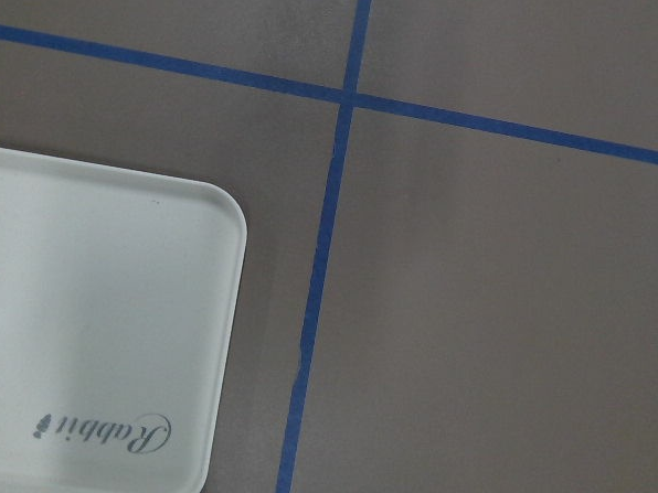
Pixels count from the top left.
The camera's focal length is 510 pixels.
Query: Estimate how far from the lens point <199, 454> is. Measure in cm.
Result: I'd estimate 34.7 centimeters.
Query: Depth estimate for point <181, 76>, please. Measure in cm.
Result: The camera is 35.7 centimeters from point <181, 76>.
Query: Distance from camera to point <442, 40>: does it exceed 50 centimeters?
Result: no
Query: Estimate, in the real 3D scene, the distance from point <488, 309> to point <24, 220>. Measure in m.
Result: Roughly 0.330 meters in a straight line.
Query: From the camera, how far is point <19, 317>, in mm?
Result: The camera is 338 millimeters from point <19, 317>.
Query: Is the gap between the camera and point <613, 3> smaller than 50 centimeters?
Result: yes
